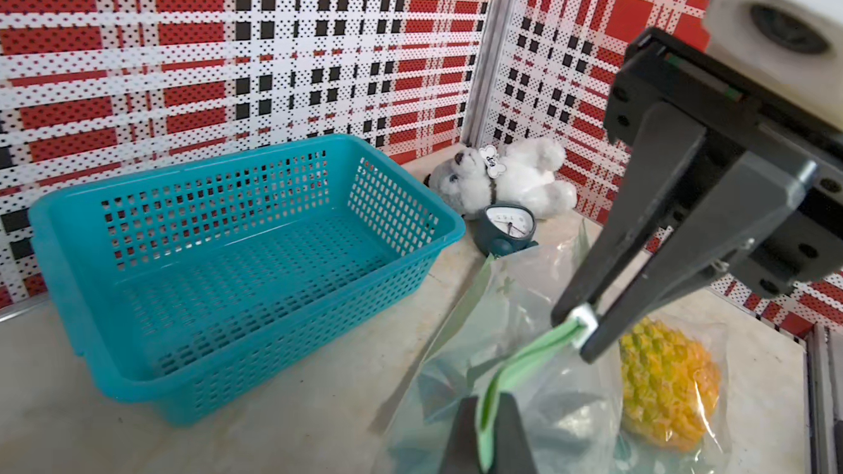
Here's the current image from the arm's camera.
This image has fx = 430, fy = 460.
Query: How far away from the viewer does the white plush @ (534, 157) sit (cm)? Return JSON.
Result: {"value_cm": 70.5}
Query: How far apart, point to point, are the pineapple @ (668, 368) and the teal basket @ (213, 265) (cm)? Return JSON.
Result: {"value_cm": 52.2}
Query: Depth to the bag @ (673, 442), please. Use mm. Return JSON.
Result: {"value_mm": 409}
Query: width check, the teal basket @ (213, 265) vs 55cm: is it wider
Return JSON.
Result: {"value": false}
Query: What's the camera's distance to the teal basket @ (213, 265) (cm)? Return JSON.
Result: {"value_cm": 51.1}
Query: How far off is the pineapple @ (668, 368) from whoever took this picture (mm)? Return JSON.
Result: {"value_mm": 426}
